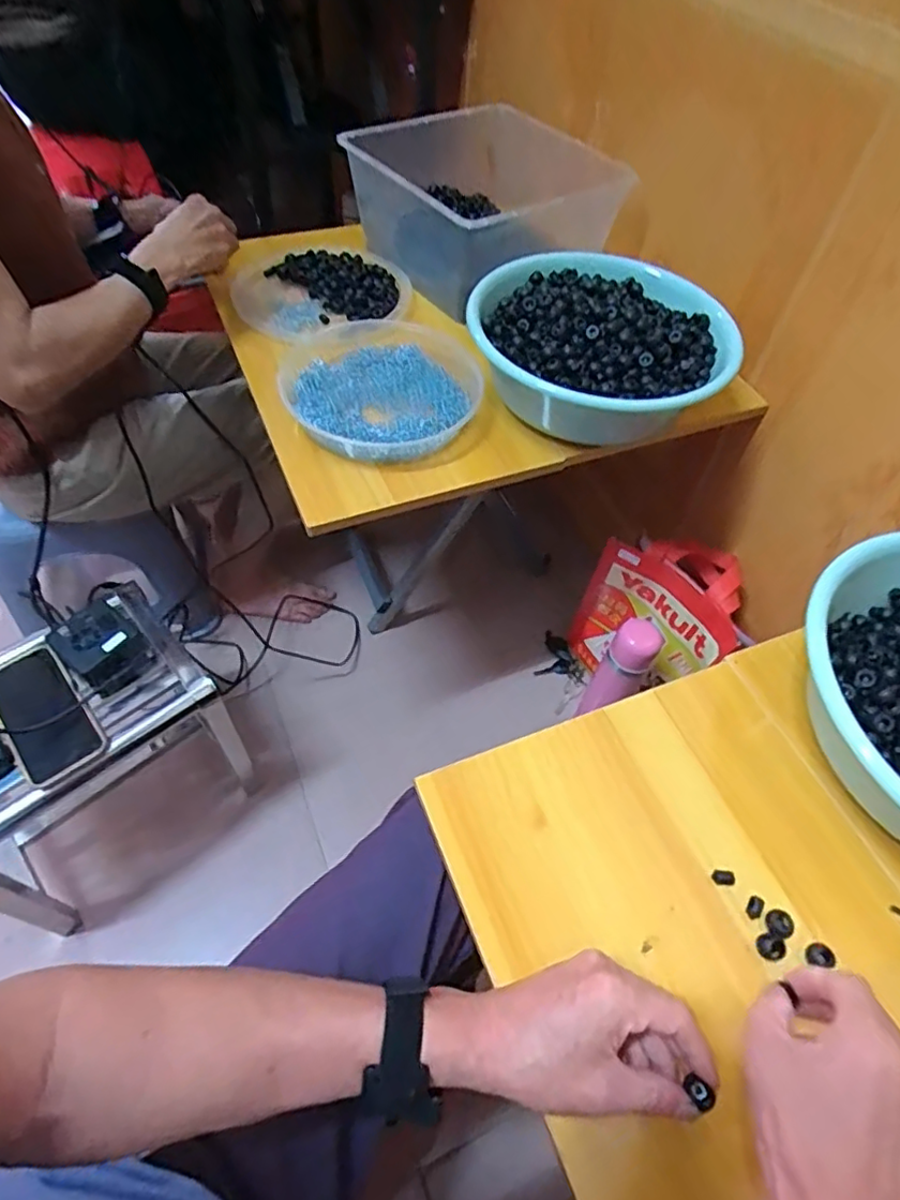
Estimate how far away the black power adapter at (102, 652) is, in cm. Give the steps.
Edge pixels: (77, 611), (130, 685)
Real size ≈ 10.0 cm
Apparent size = √((130 − 77)² + (685 − 611)²) = 91 px
Focal length ≈ 640 px
Depth = focal length × real size ÷ apparent size = 640 × 10.0 ÷ 91 = 70.3 cm
